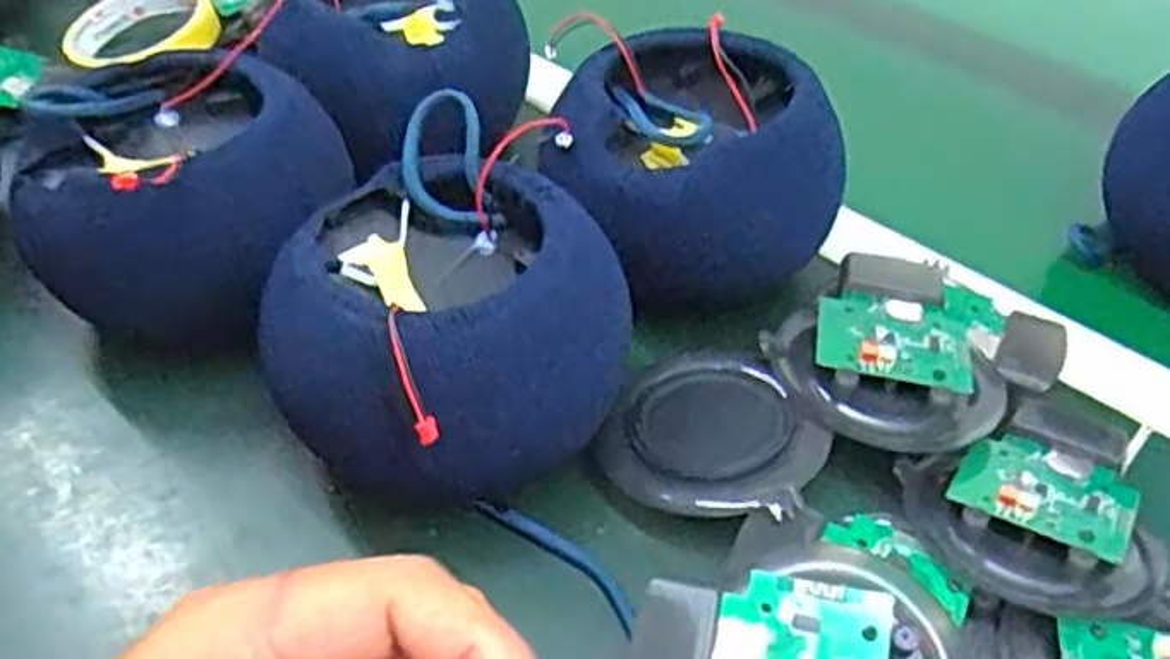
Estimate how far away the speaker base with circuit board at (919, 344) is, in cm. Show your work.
Edges: (759, 348), (1066, 348)
Real size ≈ 12.6 cm
Size in pixels = 1066 - 759 = 307 px
Focal length ≈ 1020 px
Depth = focal length * real size / size in pixels = 1020 * 12.6 / 307 = 41.9 cm
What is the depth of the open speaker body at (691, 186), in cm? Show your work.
Edges: (538, 168), (845, 168)
Real size ≈ 13.8 cm
Size in pixels = 845 - 538 = 307 px
Depth = focal length * real size / size in pixels = 1020 * 13.8 / 307 = 45.9 cm
